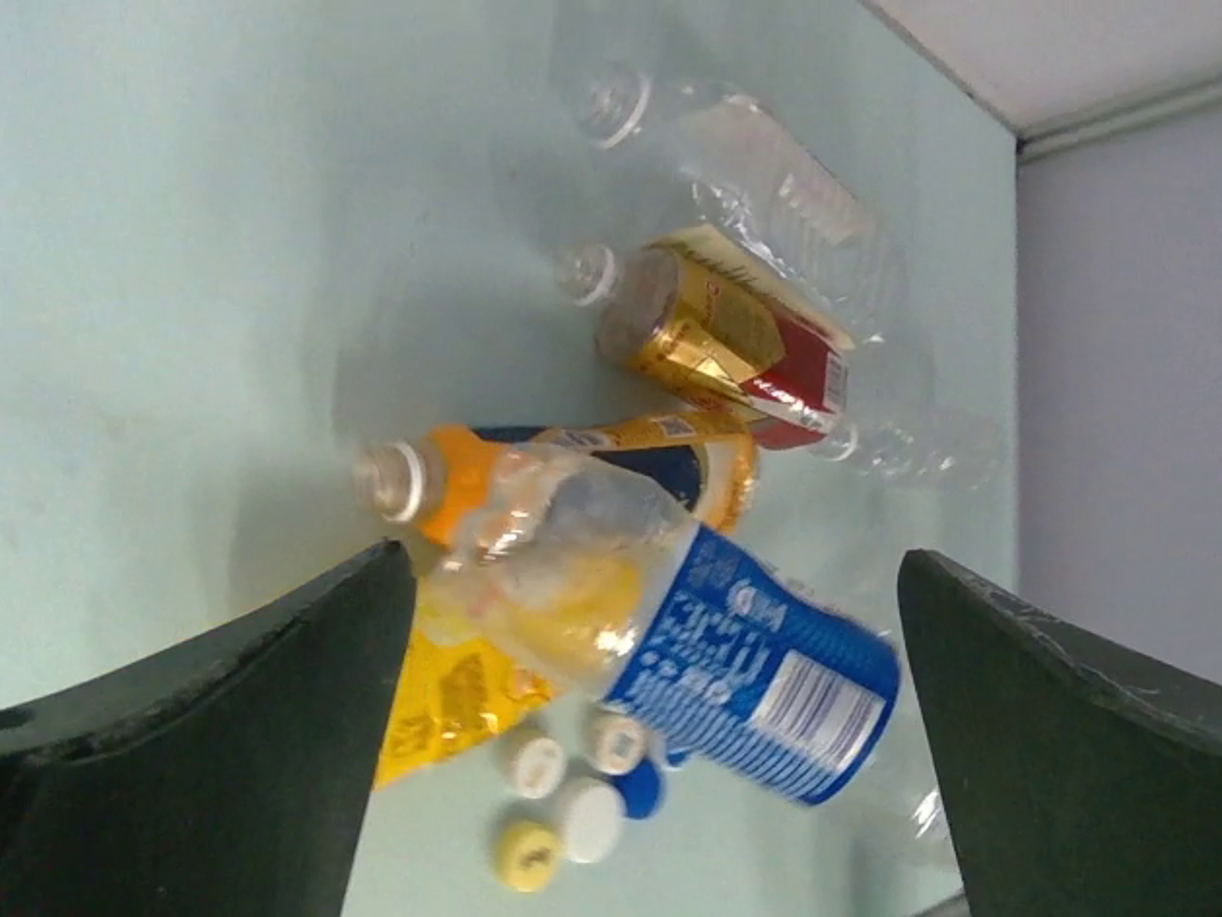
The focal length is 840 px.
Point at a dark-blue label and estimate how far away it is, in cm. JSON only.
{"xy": [758, 679], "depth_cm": 24.2}
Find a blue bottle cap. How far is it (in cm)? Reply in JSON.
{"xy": [638, 785], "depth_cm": 44.0}
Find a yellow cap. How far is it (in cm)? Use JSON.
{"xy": [529, 844], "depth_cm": 39.0}
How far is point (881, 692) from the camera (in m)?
0.249
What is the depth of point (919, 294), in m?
0.687
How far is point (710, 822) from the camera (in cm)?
49.1
